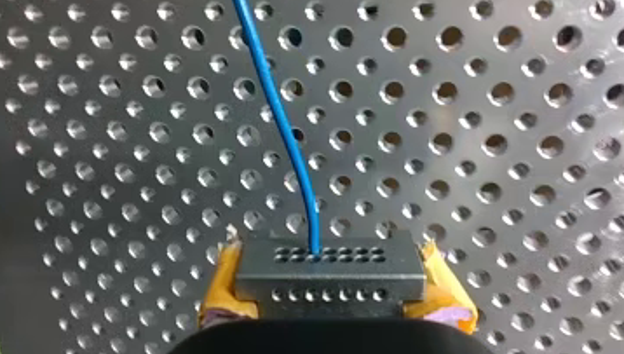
What depth would a depth sensor at the camera report for the dark grey connector at column 330, row 267? I need it in cm. Digits only.
11.5
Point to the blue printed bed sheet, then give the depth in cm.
no blue printed bed sheet in view
